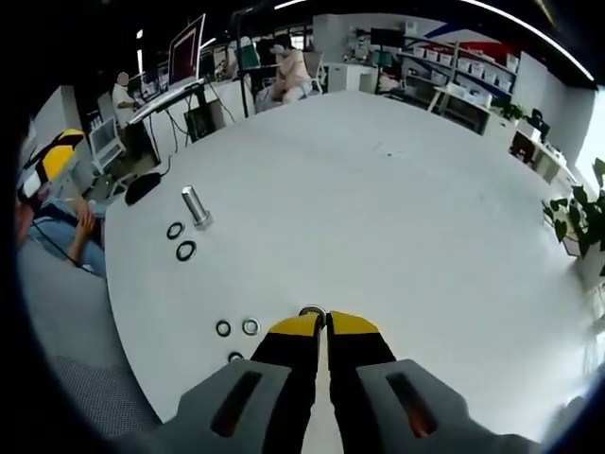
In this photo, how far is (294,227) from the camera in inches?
10.05

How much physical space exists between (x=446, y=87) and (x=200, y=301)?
330.5cm

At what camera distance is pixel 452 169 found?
362 mm

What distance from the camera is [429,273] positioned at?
20.6 centimetres

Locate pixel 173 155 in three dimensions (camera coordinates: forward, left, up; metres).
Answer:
(0.431, 0.408, 0.194)

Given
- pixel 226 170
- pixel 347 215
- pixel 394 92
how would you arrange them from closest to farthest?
pixel 347 215
pixel 226 170
pixel 394 92

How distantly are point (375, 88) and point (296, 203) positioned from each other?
400.0cm

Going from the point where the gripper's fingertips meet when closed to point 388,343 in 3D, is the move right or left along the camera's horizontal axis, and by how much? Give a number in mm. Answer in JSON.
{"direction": "right", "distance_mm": 57}

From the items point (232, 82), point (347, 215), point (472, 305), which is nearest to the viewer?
point (472, 305)

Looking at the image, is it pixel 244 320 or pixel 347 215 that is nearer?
pixel 244 320

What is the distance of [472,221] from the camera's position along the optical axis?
10.21 inches

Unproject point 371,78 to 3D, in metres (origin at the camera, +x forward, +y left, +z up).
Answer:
(2.949, -1.001, 2.745)

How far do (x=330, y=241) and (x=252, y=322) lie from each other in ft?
0.421

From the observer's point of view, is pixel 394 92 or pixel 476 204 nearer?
pixel 476 204

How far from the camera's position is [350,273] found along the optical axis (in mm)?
211

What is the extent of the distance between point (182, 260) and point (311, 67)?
2.343 meters

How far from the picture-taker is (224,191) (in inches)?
12.16

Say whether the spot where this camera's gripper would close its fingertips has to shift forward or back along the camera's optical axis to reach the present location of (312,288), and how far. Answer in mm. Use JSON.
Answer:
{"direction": "forward", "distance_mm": 73}

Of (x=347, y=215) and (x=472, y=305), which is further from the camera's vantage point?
(x=347, y=215)

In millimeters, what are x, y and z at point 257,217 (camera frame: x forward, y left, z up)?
(268, 83, 10)

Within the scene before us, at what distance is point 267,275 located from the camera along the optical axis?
0.688 ft

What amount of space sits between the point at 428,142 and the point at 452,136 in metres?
0.170

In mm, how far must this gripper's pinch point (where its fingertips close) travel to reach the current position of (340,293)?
71

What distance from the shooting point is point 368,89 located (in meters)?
3.091

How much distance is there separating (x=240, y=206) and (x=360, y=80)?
3.685m

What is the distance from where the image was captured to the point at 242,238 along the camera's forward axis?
0.243m

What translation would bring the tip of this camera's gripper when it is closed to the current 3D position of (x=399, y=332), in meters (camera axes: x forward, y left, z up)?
(0.037, -0.069, -0.051)
